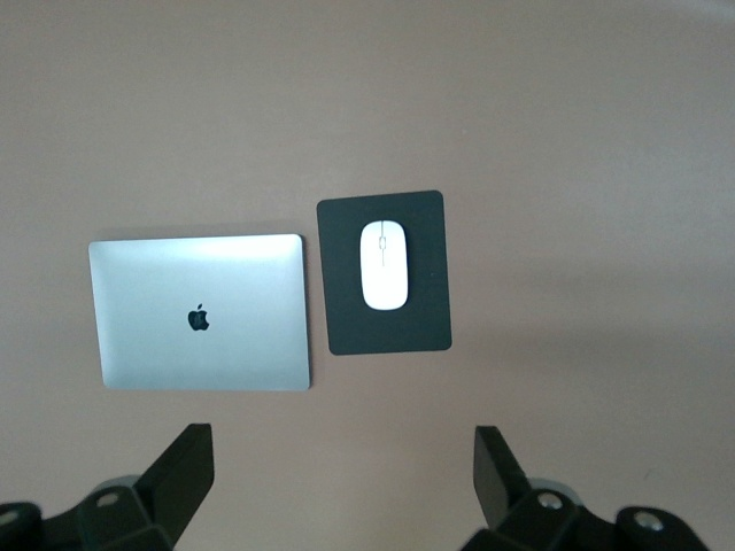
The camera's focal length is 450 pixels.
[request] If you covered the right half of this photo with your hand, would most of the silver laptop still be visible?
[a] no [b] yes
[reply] b
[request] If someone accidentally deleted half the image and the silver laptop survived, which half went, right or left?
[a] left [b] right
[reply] b
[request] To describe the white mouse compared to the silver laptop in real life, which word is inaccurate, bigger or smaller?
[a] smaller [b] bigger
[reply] b
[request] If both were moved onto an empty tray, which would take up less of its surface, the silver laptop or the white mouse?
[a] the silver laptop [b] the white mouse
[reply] b
